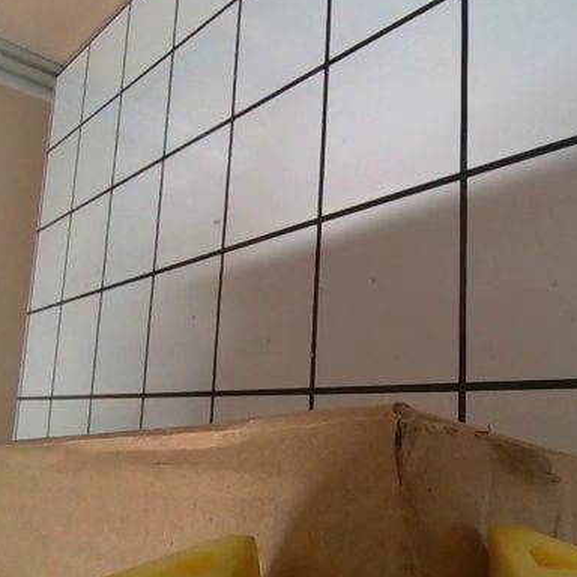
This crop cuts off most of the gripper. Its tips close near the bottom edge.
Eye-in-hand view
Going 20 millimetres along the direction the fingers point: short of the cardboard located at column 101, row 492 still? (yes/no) yes
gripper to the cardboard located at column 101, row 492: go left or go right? left
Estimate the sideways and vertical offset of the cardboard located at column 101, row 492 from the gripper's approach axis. 64 millimetres left; 24 millimetres down
